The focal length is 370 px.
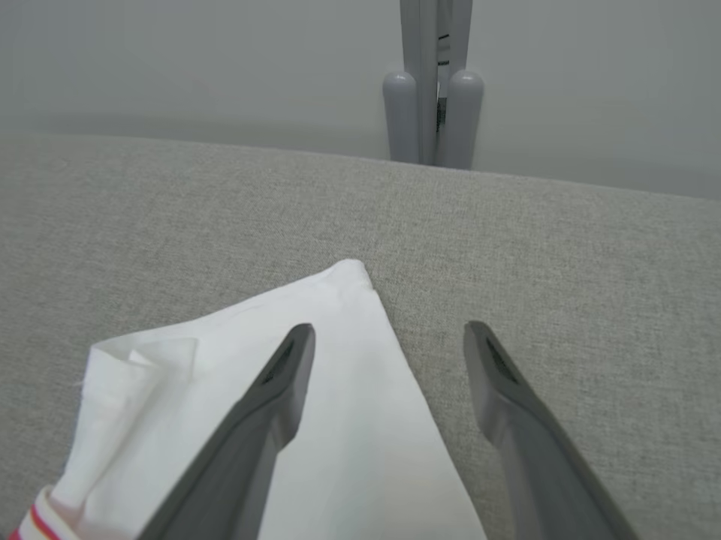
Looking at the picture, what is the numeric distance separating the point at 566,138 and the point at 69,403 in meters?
0.462

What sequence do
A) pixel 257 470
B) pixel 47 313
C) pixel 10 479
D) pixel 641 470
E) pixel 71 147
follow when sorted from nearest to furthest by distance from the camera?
pixel 257 470 < pixel 641 470 < pixel 10 479 < pixel 47 313 < pixel 71 147

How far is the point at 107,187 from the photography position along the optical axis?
0.717 ft

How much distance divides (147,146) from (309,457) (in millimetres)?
215

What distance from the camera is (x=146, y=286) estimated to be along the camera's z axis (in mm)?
173

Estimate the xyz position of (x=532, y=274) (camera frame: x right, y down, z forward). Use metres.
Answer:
(0.073, 0.002, 0.152)

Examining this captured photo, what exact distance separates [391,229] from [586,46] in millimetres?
298

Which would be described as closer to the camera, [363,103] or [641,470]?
[641,470]

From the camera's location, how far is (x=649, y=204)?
0.556 feet

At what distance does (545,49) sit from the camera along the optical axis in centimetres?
33.6

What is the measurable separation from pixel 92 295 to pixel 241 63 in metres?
0.353

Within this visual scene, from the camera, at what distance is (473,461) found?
4.57 inches

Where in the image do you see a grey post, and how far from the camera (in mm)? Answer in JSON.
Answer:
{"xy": [434, 91], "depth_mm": 387}

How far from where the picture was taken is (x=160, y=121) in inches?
19.71

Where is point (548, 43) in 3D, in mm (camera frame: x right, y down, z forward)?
(169, -204, 332)

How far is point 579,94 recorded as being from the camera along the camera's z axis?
0.358m

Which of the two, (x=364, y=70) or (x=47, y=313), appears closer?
(x=47, y=313)

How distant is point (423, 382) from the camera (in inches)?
5.20
